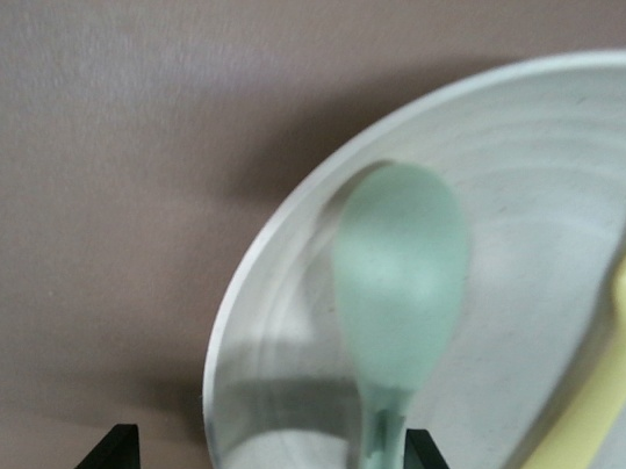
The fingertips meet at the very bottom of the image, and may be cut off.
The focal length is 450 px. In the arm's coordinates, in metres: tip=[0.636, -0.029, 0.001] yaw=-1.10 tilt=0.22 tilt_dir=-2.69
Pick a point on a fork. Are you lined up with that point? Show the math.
Fork: at (621, 350)
Where the gripper would land: (272, 453)
Gap right in the picture ~ 0.116 m
Gap up in the picture ~ 0.043 m
Picture right, in the arm's axes = (cos(yaw), sin(yaw)) = (cos(-1.10), sin(-1.10)) = (0.454, -0.891)
Picture up, in the arm's axes = (-sin(yaw), cos(yaw)) = (0.891, 0.454)
Move = gap right * picture right + gap up * picture up = 0.116 * (0.454, -0.891) + 0.043 * (0.891, 0.454) = (0.091, -0.084) m
New position = tip + move = (0.636, -0.029) + (0.091, -0.084) = (0.727, -0.113) m
Distance to move = sqrt(0.091**2 + (-0.084)**2) = 0.124 m
Lined up (within 0.02 m)? 0.124 >= 0.02, so no
